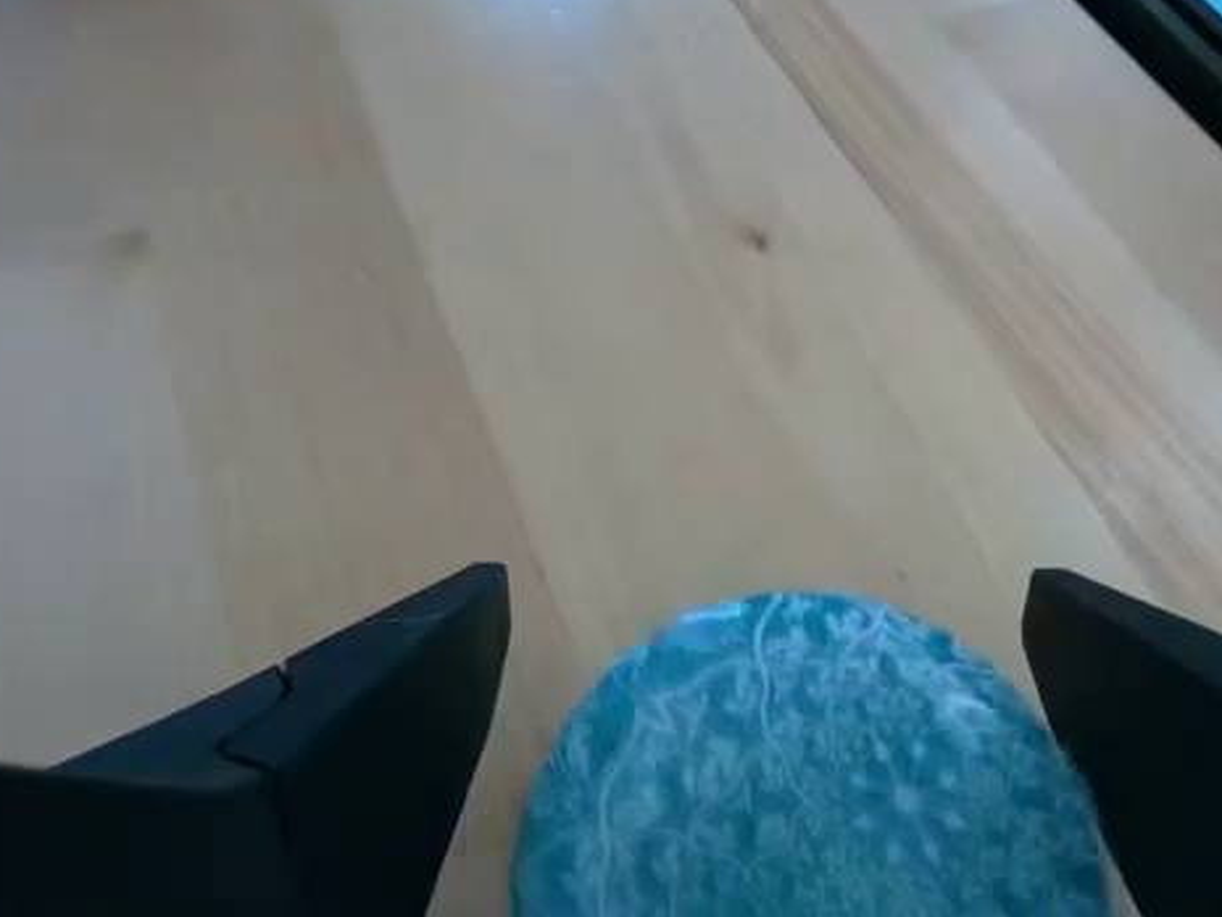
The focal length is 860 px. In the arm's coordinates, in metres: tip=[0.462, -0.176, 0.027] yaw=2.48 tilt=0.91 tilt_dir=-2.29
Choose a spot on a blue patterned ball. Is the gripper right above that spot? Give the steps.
Blue patterned ball: pixel (801, 760)
Where the gripper would land: (763, 602)
Gap right in the image ≈ 0.003 m
Gap up in the image ≈ -0.020 m
Image right, in the arm's axes = (cos(yaw), sin(yaw)) = (cos(2.48), sin(2.48)) = (-0.789, 0.614)
Image up, in the arm's axes = (-sin(yaw), cos(yaw)) = (-0.614, -0.789)
Move = gap right × image right + gap up × image up = 0.003 × (-0.789, 0.614) + (-0.020) × (-0.614, -0.789) = (0.010, 0.018) m
Target = tip + move = (0.462, -0.176) + (0.010, 0.018) = (0.472, -0.158) m
Length of the move = √(0.010² + 0.018²) = 0.021 m
Lined up (within 0.02 m)? 0.021 ≥ 0.02, so no
